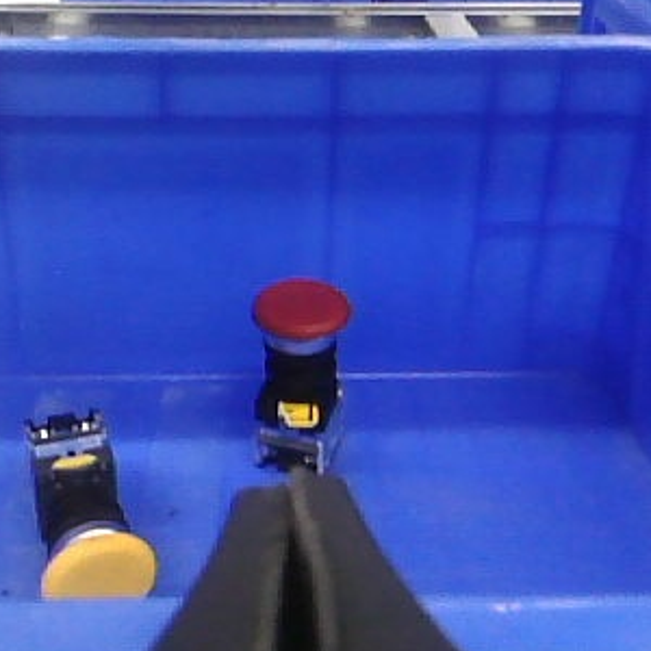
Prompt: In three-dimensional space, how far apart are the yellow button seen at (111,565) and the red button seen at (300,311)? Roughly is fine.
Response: approx. 113 mm

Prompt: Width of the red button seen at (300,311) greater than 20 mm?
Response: yes

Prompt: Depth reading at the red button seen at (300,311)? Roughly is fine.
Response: approx. 399 mm

